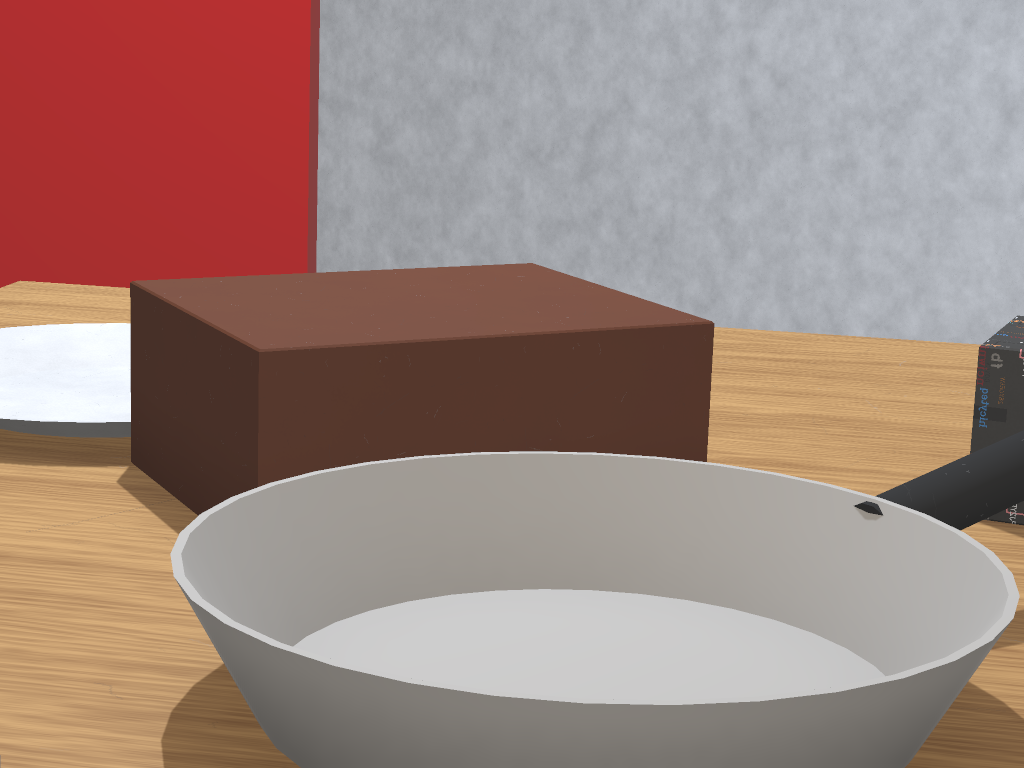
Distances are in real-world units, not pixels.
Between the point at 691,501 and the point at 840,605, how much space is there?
0.069 metres

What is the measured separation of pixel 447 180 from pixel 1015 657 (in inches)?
160.23

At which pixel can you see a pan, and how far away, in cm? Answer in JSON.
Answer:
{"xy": [601, 610], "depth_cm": 66.7}

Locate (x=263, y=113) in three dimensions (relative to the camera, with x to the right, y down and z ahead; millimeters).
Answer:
(-288, -314, 2369)

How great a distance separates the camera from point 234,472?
2.400 feet

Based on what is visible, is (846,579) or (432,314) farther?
(432,314)

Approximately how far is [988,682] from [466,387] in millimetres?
219

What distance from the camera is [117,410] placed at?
3.026ft

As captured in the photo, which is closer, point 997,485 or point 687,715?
point 687,715

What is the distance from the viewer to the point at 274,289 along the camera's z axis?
32.33 inches

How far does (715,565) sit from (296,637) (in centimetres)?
14.6

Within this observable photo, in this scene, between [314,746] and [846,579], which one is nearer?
[314,746]

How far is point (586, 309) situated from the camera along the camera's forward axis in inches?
31.52

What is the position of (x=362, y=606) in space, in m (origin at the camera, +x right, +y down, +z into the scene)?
(-0.048, 0.072, 0.658)

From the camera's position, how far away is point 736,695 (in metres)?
0.595

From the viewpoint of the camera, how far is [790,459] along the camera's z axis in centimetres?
89.2

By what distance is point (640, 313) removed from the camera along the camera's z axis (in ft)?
2.611

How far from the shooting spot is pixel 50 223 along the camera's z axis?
2444mm
